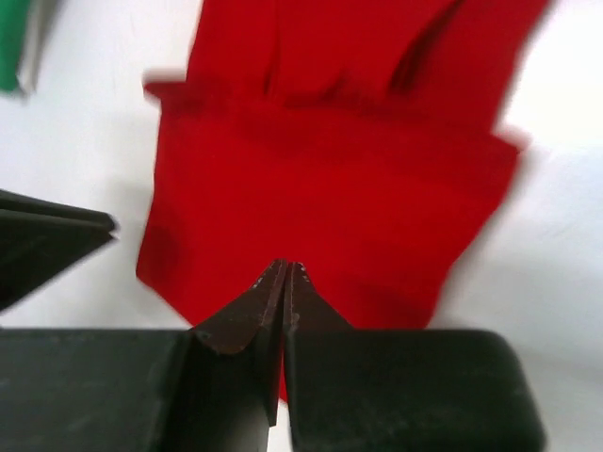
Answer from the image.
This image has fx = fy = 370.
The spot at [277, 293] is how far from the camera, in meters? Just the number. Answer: 0.109
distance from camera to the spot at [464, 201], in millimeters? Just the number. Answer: 181
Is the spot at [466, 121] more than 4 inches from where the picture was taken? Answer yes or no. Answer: yes
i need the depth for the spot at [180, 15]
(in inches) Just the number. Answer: 11.7
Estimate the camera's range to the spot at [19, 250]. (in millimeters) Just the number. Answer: 223
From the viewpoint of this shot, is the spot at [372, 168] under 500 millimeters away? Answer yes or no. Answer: yes
